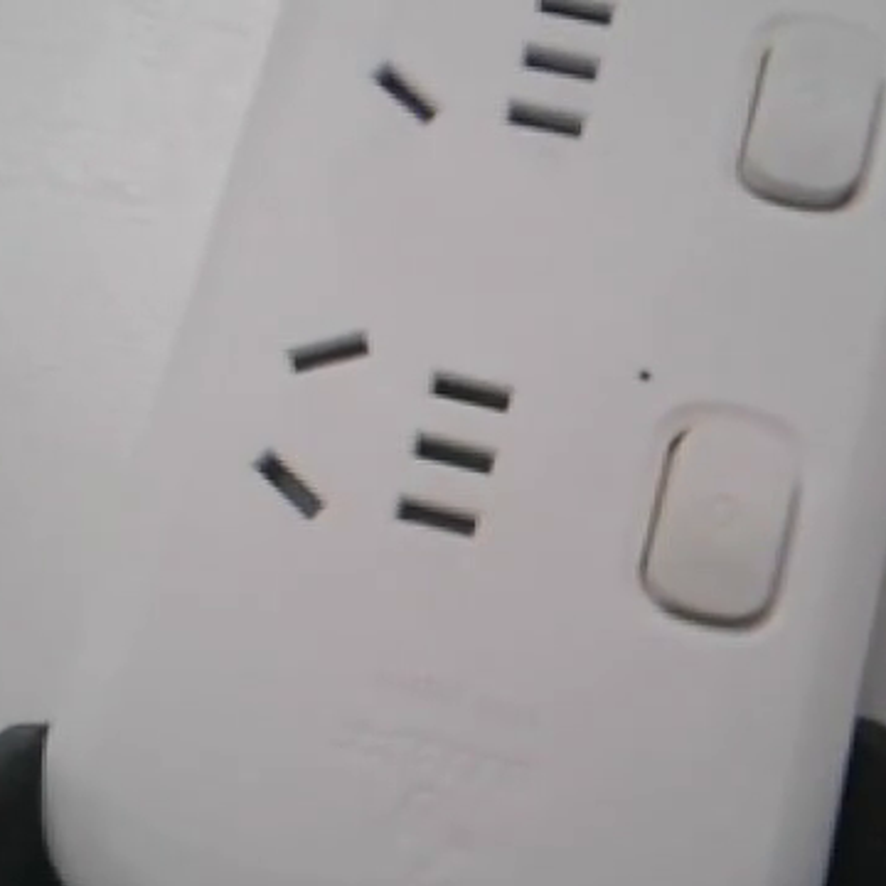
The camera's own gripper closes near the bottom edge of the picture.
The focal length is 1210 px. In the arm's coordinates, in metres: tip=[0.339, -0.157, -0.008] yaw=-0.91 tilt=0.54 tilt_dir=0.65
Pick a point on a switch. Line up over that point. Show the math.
Switch: pixel (820, 75)
Where the gripper would land: (447, 859)
Offset right in the image ≈ 0.036 m
Offset up in the image ≈ 0.076 m
Image right, in the arm's axes = (cos(yaw), sin(yaw)) = (cos(-0.91), sin(-0.91)) = (0.614, -0.790)
Image up, in the arm's axes = (-sin(yaw), cos(yaw)) = (0.790, 0.614)
Move = offset right × image right + offset up × image up = 0.036 × (0.614, -0.790) + 0.076 × (0.790, 0.614) = (0.082, 0.018) m
New position = tip + move = (0.339, -0.157) + (0.082, 0.018) = (0.421, -0.139) m
Length of the move = √(0.082² + 0.018²) = 0.084 m
Already lined up (within 0.02 m)? 0.084 ≥ 0.02, so no
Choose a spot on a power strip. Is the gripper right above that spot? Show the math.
Power strip: pixel (454, 727)
Where the gripper would land: (447, 859)
Offset right in the image ≈ 0.000 m
Offset up in the image ≈ 0.011 m
Image right, in the arm's axes = (cos(yaw), sin(yaw)) = (cos(-0.91), sin(-0.91)) = (0.614, -0.790)
Image up, in the arm's axes = (-sin(yaw), cos(yaw)) = (0.790, 0.614)
Move = offset right × image right + offset up × image up = 0.000 × (0.614, -0.790) + 0.011 × (0.790, 0.614) = (0.009, 0.007) m
New position = tip + move = (0.339, -0.157) + (0.009, 0.007) = (0.348, -0.150) m
Length of the move = √(0.009² + 0.007²) = 0.011 m
Lined up (within 0.02 m)? 0.011 < 0.02, so yes
